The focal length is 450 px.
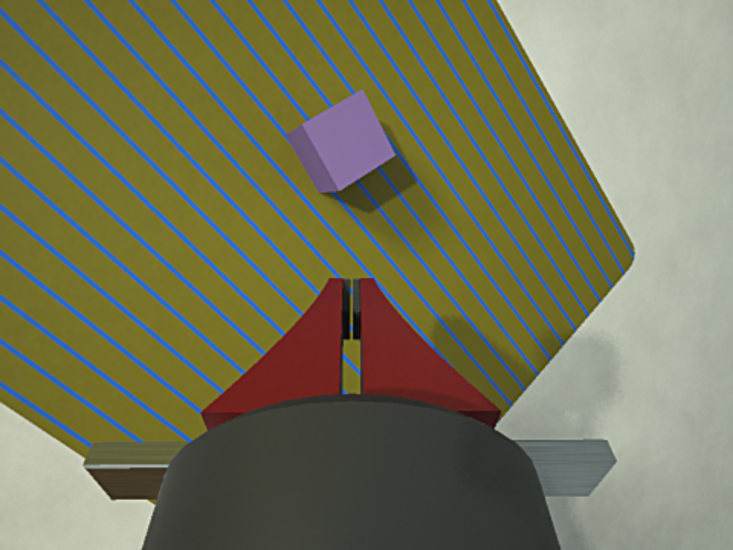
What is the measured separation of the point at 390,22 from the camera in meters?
0.278

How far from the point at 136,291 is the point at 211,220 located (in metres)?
0.056

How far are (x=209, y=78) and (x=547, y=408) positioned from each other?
0.347m

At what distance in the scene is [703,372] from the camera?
45.0cm

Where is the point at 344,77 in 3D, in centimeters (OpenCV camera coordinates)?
(-1.4, -12.0, 27.2)

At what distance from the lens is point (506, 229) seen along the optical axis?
33.4cm

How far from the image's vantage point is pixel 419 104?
0.293 m

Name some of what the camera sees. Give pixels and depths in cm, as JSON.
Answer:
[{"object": "block", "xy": [341, 144], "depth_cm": 23.8}]

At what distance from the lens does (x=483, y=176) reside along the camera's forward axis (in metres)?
0.320

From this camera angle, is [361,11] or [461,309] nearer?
[361,11]

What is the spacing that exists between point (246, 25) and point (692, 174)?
1.278 feet

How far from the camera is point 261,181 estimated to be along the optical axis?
0.262m

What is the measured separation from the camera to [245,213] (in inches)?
10.28

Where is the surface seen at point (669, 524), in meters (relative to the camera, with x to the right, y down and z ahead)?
(0.309, 0.254, 0.466)

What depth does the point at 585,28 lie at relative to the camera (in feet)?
1.101

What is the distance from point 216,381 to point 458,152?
8.55 inches

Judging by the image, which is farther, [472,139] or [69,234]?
[472,139]
